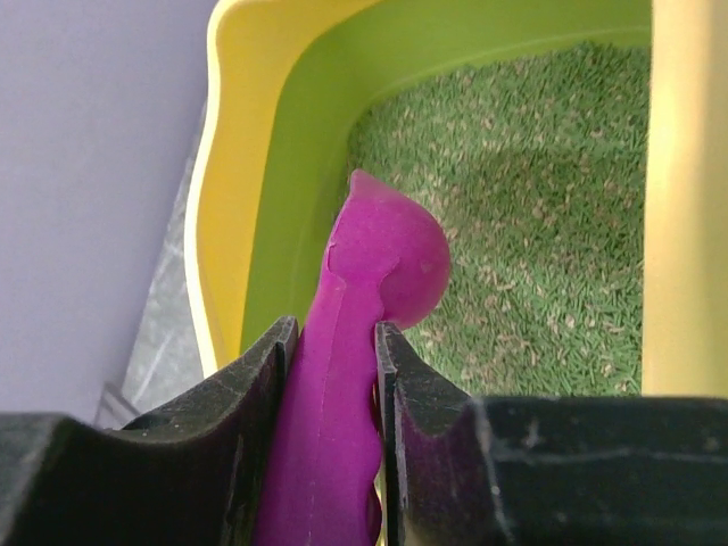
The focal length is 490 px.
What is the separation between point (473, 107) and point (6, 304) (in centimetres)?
46.0

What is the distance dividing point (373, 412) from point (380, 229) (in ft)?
0.26

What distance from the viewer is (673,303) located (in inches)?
5.44

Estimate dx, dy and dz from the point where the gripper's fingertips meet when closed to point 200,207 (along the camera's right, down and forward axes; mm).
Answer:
(-83, -54, 122)

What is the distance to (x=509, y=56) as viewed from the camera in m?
0.32

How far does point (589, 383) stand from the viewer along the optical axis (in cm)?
24.7

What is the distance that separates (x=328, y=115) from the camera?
1.194 feet

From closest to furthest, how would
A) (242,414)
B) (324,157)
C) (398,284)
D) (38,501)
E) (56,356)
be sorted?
(38,501) < (242,414) < (398,284) < (324,157) < (56,356)

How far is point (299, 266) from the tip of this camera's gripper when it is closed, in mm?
218

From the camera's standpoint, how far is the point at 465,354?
11.40 inches

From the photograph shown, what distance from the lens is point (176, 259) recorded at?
529mm

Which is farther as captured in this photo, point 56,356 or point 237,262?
point 56,356

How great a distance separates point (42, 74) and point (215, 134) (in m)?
0.28

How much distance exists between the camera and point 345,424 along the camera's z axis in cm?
10.6

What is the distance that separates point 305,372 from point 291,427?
0.052 feet

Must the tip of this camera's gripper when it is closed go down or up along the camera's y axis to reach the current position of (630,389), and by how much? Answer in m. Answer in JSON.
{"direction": "down", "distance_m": 0.038}

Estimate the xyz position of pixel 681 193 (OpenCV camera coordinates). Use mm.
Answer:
(87, -22, 136)

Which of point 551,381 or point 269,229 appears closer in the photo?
point 551,381

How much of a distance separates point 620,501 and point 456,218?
288mm

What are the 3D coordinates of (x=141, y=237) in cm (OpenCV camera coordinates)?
(-24.8, -4.0, 54.5)

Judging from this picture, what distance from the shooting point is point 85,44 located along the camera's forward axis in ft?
1.50

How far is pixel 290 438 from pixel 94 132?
1.605 ft

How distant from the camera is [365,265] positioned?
0.17m

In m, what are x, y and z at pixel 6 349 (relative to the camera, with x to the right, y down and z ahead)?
(-0.351, 0.075, 0.476)

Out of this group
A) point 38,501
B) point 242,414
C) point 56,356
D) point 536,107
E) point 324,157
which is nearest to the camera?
point 38,501

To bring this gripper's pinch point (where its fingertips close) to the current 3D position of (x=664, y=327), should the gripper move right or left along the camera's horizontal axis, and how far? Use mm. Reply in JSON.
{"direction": "right", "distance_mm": 93}
